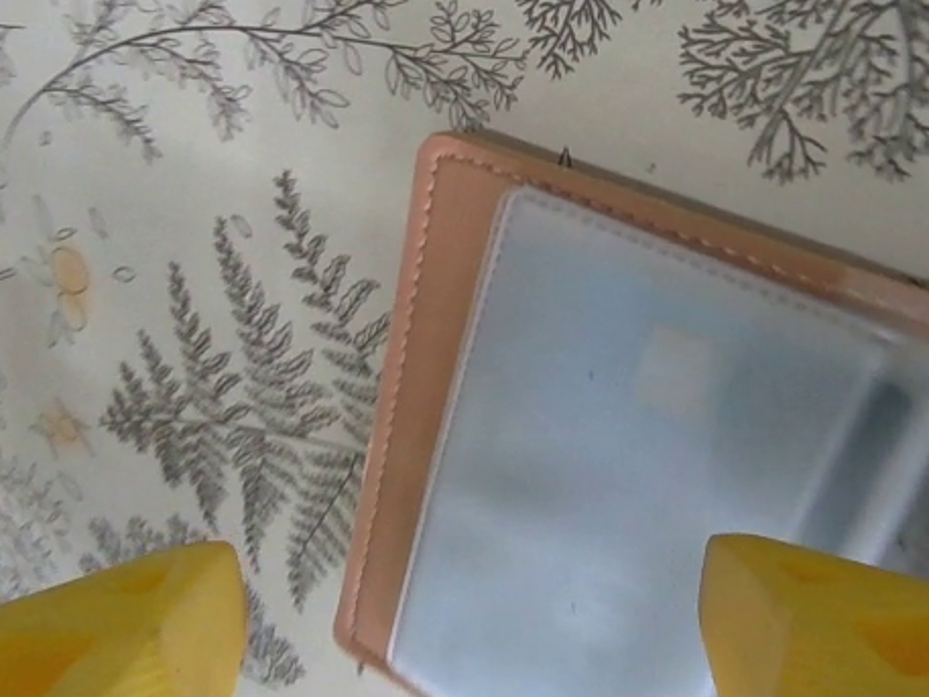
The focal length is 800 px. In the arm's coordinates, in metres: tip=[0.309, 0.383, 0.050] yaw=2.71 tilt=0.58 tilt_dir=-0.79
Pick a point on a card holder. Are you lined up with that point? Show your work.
Card holder: pixel (661, 439)
Where the gripper would land: (566, 483)
Error right in the image ≈ 0.014 m
Error up in the image ≈ 0.010 m
Image right, in the arm's axes = (cos(yaw), sin(yaw)) = (cos(2.71), sin(2.71)) = (-0.908, 0.418)
Image up, in the arm's axes = (-sin(yaw), cos(yaw)) = (-0.418, -0.908)
Move = error right × image right + error up × image up = 0.014 × (-0.908, 0.418) + 0.010 × (-0.418, -0.908) = (-0.017, -0.003) m
New position = tip + move = (0.309, 0.383) + (-0.017, -0.003) = (0.292, 0.380) m
Distance to move = √((-0.017)² + (-0.003)²) = 0.017 m
Lined up (within 0.02 m)? 0.017 < 0.02, so yes
